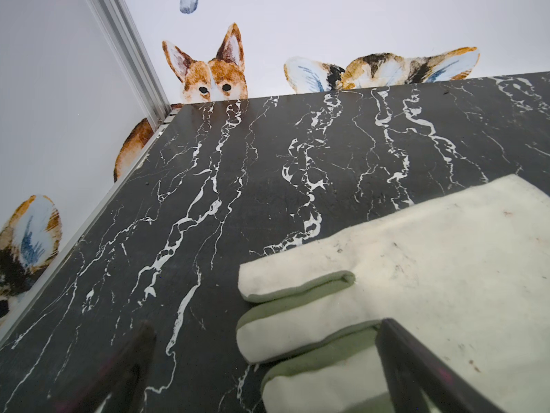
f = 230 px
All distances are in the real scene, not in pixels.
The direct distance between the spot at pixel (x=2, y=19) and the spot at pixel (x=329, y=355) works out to 41.8cm.
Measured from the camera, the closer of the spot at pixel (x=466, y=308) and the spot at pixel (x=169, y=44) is the spot at pixel (x=466, y=308).
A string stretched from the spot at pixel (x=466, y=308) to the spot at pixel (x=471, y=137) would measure 20.2cm.
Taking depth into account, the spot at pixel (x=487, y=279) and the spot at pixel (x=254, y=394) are 16.6cm apart.
